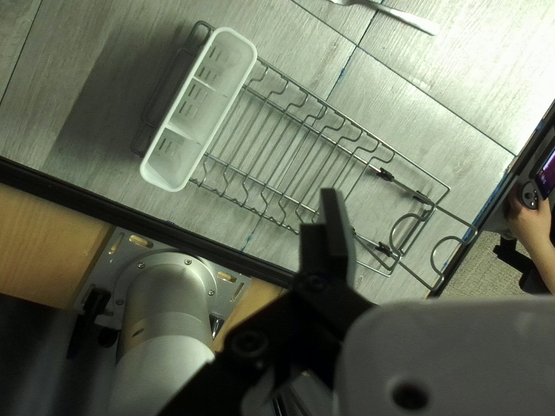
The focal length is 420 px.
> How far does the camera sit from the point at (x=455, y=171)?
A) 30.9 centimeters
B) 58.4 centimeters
B
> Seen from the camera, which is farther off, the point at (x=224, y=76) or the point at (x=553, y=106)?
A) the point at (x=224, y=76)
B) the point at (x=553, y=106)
B
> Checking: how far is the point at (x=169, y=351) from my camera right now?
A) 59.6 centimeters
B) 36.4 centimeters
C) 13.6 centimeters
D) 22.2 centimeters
B
